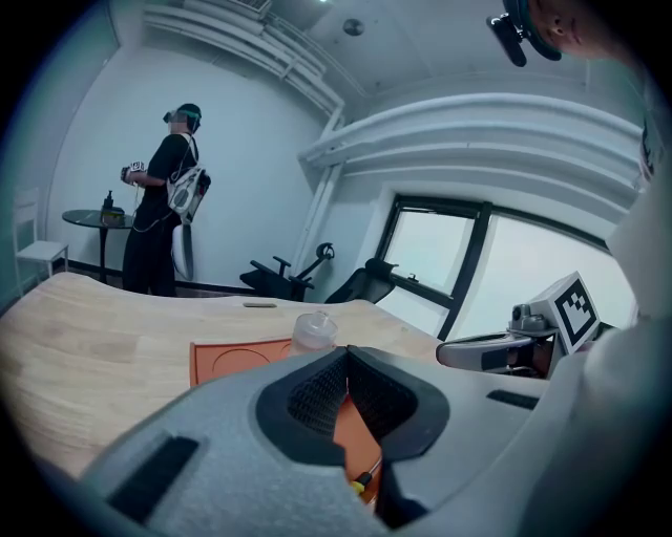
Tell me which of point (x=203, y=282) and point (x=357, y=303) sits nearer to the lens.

Point (x=357, y=303) is nearer.

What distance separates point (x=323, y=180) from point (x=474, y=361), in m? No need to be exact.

Somewhere around 2.1 m.

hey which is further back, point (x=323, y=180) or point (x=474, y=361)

Point (x=323, y=180) lies farther out.

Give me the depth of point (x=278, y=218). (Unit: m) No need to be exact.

Depth: 1.9 m.

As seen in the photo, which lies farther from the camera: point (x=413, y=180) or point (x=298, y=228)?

My answer is point (x=298, y=228).

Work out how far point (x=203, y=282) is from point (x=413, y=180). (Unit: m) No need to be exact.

approx 2.4 m

